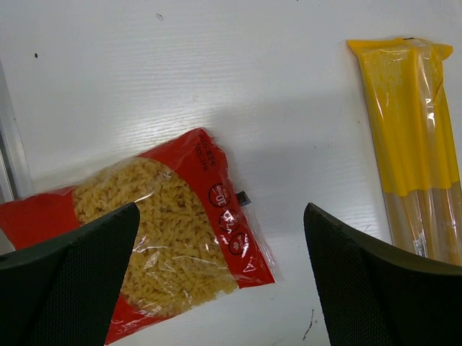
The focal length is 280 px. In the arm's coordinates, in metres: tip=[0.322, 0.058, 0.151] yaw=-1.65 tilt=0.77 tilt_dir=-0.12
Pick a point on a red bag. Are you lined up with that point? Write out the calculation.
Red bag: pixel (166, 245)
Where the gripper would land if lowered straight down: (220, 181)
Error right in the image ≈ -0.049 m
Error up in the image ≈ -0.059 m
Image right, in the arm's axes = (cos(yaw), sin(yaw)) = (cos(-1.65), sin(-1.65)) = (-0.079, -0.997)
Image up, in the arm's axes = (-sin(yaw), cos(yaw)) = (0.997, -0.079)
Move = error right × image right + error up × image up = -0.049 × (-0.079, -0.997) + (-0.059) × (0.997, -0.079) = (-0.055, 0.054) m
Goal = tip + move = (0.322, 0.058) + (-0.055, 0.054) = (0.267, 0.112) m
Length of the move = √((-0.055)² + 0.054²) = 0.077 m
Lined up (within 0.02 m)? 0.077 ≥ 0.02, so no
